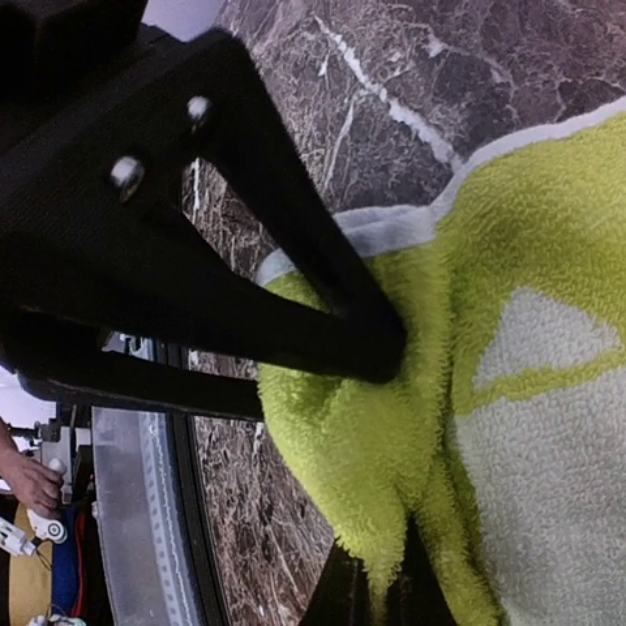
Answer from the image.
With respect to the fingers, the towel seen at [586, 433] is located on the right.
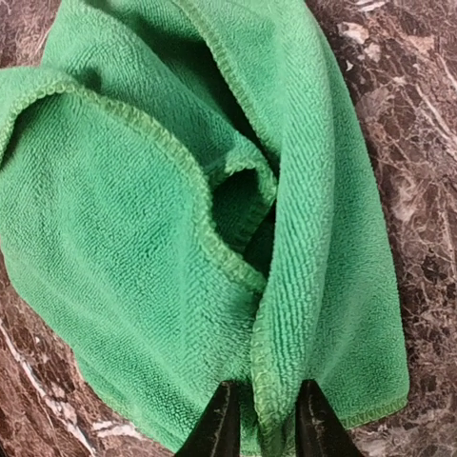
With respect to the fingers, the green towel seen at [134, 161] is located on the left.
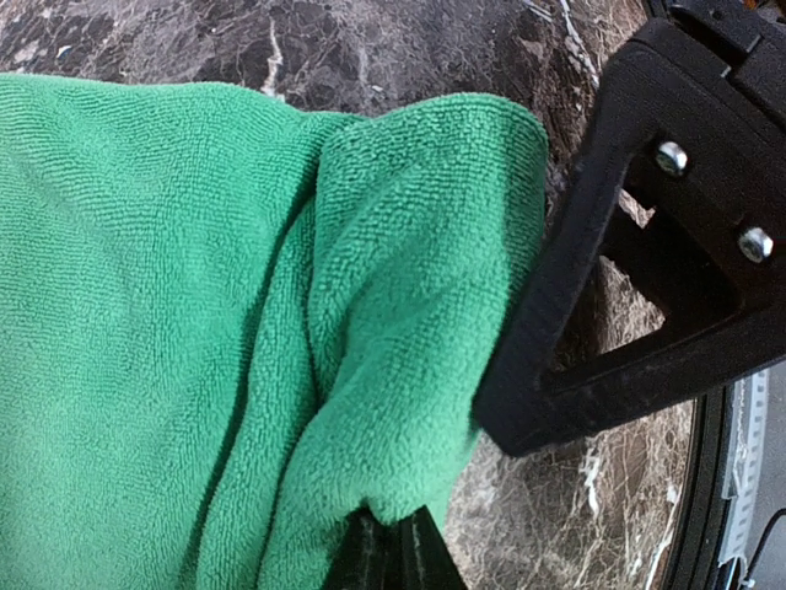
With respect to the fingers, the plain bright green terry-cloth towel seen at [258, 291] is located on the left.
